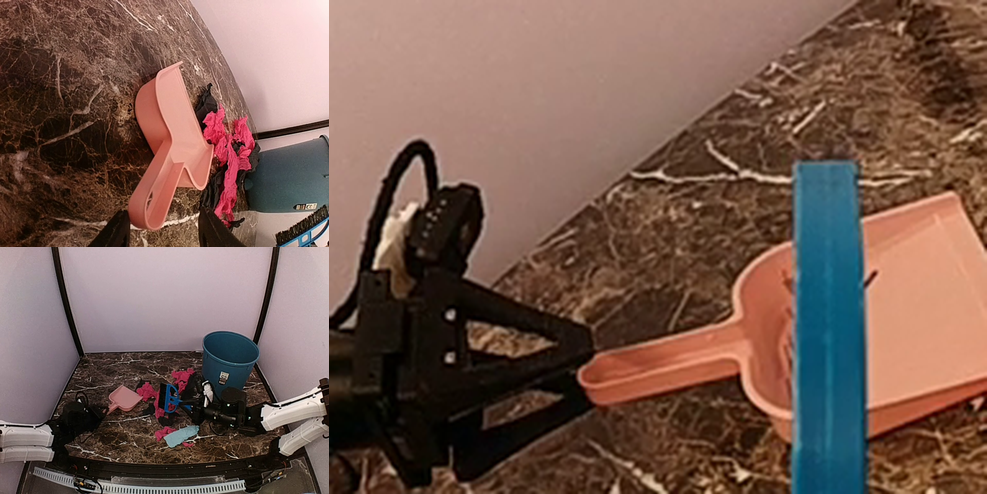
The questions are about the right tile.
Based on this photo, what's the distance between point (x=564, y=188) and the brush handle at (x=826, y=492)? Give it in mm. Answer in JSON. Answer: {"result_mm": 675}
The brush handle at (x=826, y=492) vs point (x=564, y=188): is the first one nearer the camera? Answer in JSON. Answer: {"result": true}
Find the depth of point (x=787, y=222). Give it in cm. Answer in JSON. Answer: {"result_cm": 53.4}
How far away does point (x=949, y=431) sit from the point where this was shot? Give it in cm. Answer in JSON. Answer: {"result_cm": 33.6}
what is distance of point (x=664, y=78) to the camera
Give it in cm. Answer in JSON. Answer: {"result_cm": 77.2}
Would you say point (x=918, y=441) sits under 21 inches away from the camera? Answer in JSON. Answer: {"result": true}
